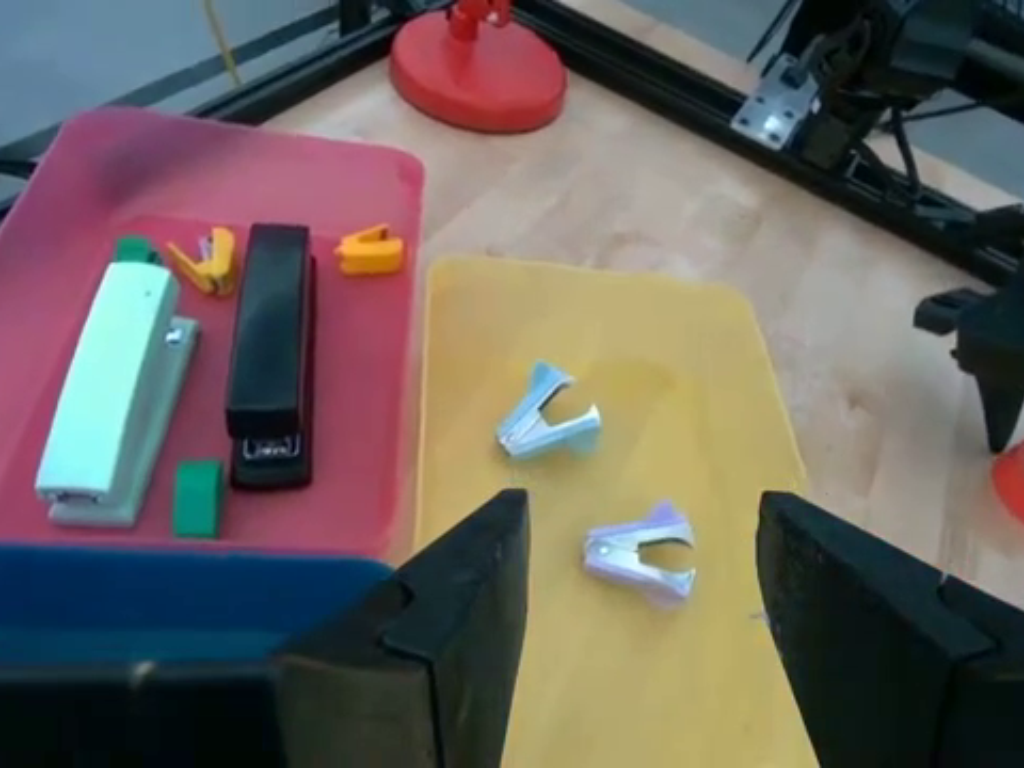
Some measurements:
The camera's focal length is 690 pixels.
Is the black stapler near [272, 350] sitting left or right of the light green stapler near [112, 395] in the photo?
Right.

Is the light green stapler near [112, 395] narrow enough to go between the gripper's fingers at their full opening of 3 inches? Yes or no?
Yes.

